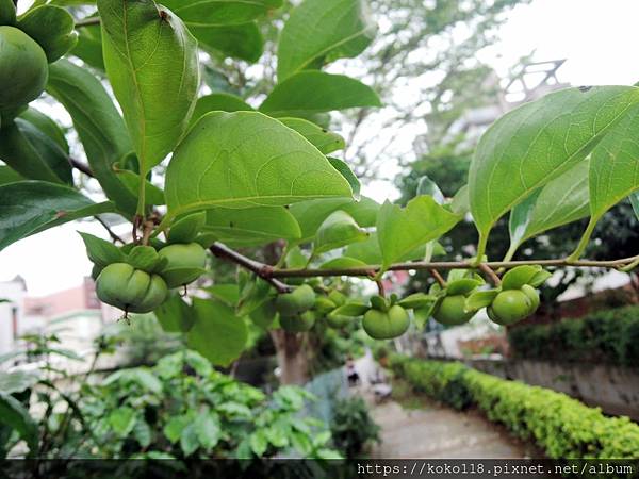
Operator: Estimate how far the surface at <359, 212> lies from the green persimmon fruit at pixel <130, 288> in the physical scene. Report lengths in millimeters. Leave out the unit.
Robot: 172
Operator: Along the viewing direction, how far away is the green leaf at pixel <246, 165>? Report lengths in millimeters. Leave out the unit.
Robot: 269
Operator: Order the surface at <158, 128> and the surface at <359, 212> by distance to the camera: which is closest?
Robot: surface at <158, 128>
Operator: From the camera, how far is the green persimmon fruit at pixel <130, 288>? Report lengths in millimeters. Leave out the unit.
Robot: 291
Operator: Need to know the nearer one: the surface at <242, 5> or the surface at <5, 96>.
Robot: surface at <5, 96>
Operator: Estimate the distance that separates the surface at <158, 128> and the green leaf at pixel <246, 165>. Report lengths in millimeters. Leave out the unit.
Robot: 47
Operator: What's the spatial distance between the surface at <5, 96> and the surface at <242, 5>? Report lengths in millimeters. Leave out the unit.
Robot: 164
